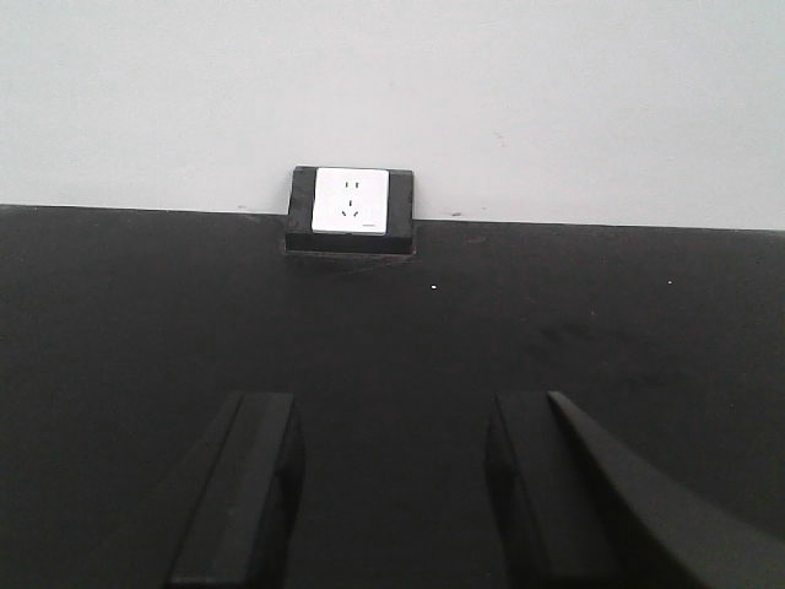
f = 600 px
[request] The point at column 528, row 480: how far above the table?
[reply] around 11.5 inches
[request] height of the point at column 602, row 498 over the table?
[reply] around 11.7 inches
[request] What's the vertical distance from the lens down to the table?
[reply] around 14.5 inches
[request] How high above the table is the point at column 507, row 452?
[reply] around 11.4 inches
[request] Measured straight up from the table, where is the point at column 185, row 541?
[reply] around 11.8 inches
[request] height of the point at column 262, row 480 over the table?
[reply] around 11.5 inches
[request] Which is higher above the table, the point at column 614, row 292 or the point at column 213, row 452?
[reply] the point at column 213, row 452
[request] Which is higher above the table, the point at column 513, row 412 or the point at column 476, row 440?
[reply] the point at column 513, row 412
